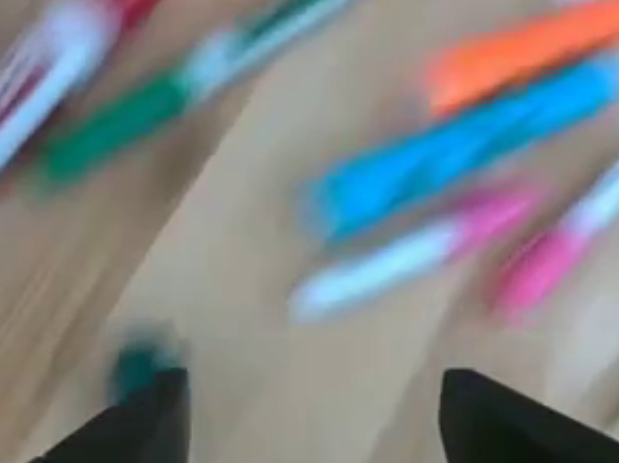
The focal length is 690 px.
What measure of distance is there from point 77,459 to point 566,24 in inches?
8.60

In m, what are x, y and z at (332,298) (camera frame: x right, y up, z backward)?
(0.006, -0.019, -0.194)

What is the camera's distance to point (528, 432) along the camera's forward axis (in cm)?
8.2

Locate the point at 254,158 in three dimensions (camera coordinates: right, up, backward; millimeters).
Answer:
(-15, 20, -191)

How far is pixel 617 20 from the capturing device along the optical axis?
24.7cm

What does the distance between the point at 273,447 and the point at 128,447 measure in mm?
119

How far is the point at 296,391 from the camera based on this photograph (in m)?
0.191

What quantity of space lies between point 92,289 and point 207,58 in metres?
0.067

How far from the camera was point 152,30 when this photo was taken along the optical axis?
0.592ft

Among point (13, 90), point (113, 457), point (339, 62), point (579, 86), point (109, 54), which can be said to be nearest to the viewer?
point (113, 457)

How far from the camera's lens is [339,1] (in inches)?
7.95

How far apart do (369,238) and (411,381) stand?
0.046 m

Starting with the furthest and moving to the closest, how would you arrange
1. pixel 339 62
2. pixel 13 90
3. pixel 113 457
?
pixel 339 62, pixel 13 90, pixel 113 457

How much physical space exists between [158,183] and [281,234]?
3.7 cm

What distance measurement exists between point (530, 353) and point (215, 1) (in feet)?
0.487

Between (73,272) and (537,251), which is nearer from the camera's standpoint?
(73,272)

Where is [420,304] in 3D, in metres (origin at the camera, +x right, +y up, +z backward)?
(0.033, -0.023, -0.213)

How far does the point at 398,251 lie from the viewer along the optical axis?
20.1 cm

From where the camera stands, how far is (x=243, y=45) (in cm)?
18.7

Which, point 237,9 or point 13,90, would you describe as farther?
point 237,9

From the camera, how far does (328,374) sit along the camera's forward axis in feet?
0.645

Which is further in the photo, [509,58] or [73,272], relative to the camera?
[509,58]

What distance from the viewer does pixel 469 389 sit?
0.098 m
